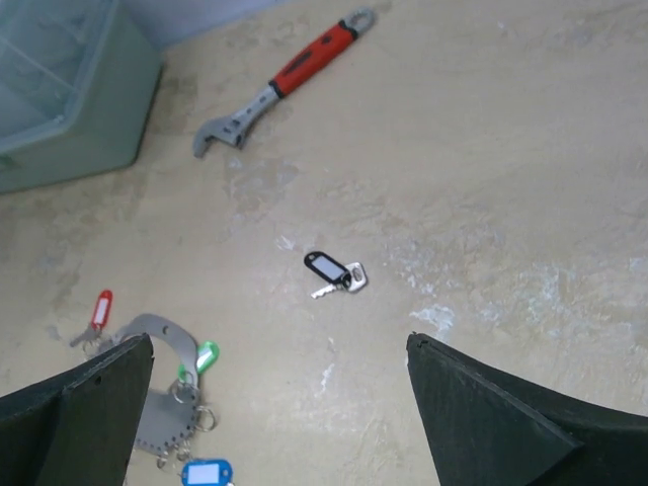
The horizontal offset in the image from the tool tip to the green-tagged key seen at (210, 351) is 71 millimetres to the left.
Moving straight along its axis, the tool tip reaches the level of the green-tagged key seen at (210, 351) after 137 millimetres.
